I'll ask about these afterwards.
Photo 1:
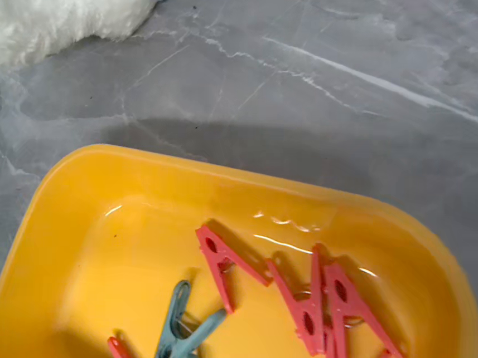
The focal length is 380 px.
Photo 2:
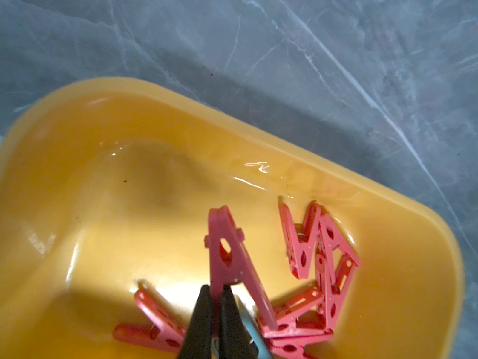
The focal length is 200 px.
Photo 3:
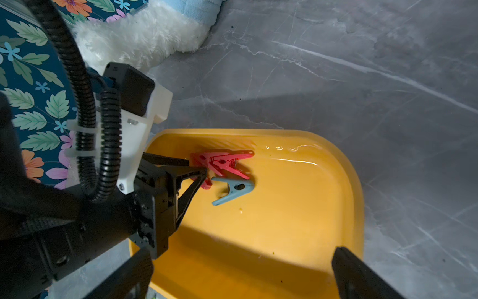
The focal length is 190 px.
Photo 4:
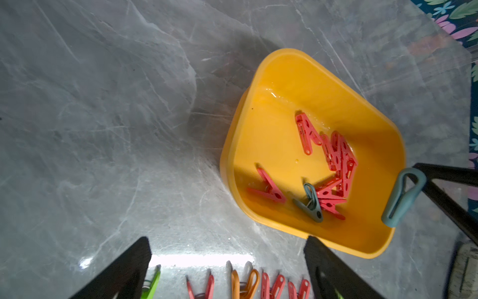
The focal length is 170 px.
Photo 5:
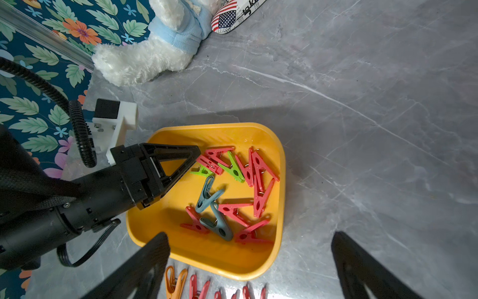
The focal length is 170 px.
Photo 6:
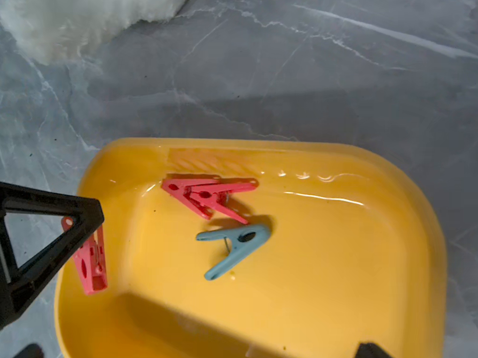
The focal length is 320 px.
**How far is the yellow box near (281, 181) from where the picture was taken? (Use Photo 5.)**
0.181 metres

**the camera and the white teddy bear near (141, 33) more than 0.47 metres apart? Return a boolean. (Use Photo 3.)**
False

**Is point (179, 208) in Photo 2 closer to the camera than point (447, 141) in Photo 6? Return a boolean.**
True

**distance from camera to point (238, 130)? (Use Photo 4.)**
0.142 metres

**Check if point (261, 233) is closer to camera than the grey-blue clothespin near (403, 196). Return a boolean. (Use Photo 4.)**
False

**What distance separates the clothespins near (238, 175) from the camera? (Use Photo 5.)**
0.264 metres

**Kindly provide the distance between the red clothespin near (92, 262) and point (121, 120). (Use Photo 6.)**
0.165 metres

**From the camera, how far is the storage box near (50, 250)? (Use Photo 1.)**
0.245 metres

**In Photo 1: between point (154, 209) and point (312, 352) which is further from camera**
Point (154, 209)

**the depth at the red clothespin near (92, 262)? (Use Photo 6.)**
0.212 metres

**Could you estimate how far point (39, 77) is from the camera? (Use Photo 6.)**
0.418 metres

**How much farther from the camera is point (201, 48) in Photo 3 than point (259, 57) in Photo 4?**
0.074 metres

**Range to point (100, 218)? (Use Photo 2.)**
0.129 metres

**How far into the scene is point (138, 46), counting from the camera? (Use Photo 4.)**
0.179 metres

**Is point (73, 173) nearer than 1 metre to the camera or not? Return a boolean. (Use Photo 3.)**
True

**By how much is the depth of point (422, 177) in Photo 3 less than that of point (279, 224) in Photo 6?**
0.074 metres

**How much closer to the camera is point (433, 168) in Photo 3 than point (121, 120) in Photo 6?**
0.170 metres

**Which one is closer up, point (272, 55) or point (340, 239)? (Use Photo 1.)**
Point (340, 239)

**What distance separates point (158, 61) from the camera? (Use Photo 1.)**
0.330 metres

